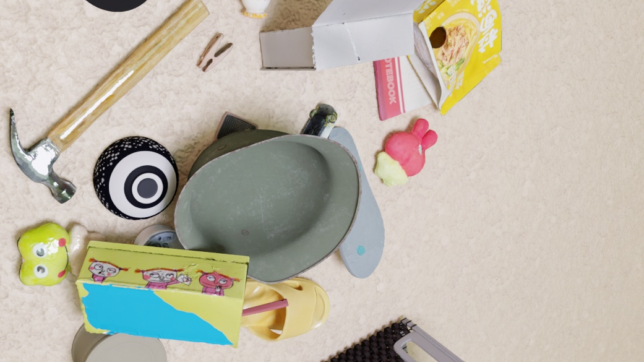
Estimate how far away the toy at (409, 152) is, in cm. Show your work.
Opposite edges: (425, 119), (385, 185)
Real size parallel to the image plane ~ 13.7 cm
Apparent size = sqrt((425 - 385)**2 + (185 - 119)**2) = 77 px
Focal length ~ 570 px
Depth = focal length * real size / apparent size = 570 * 13.7 / 77 = 101.4 cm
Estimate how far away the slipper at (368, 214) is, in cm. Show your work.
Opposite edges: (345, 129), (358, 278)
Real size parallel to the image plane ~ 26.0 cm
Apparent size = sqrt((358 - 345)**2 + (278 - 129)**2) = 150 px
Depth = focal length * real size / apparent size = 570 * 26.0 / 150 = 98.8 cm
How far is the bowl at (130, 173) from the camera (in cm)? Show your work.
Opposite edges: (92, 178), (178, 178)
Real size parallel to the image plane ~ 12.0 cm
Apparent size = 178 - 92 = 86 px
Depth = focal length * real size / apparent size = 570 * 12.0 / 86 = 79.5 cm
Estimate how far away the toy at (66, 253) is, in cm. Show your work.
Opposite edges: (18, 238), (104, 238)
Real size parallel to the image plane ~ 11.9 cm
Apparent size = 104 - 18 = 86 px
Depth = focal length * real size / apparent size = 570 * 11.9 / 86 = 78.9 cm
